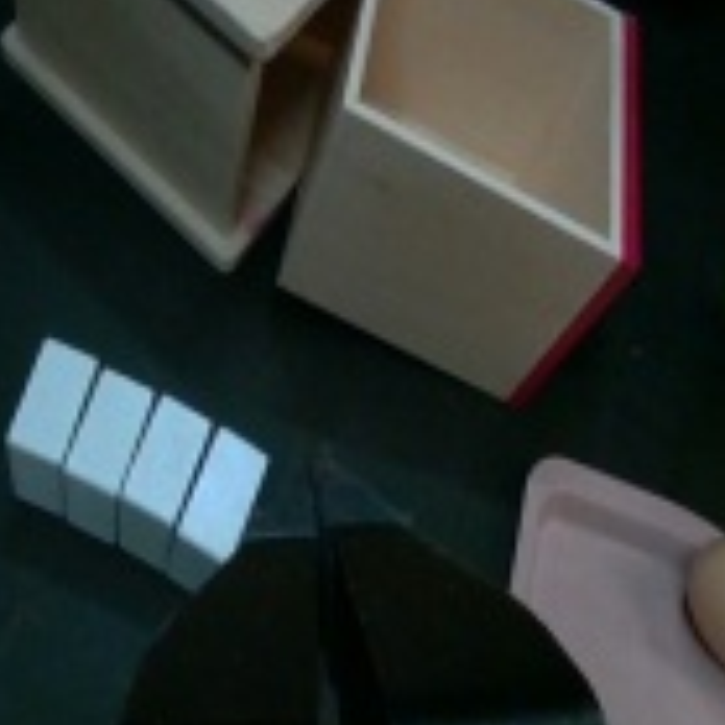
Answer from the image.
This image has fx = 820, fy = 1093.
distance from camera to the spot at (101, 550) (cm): 32
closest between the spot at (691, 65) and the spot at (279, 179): spot at (279, 179)
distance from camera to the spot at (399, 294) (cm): 37
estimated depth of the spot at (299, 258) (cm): 37
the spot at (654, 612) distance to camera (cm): 37
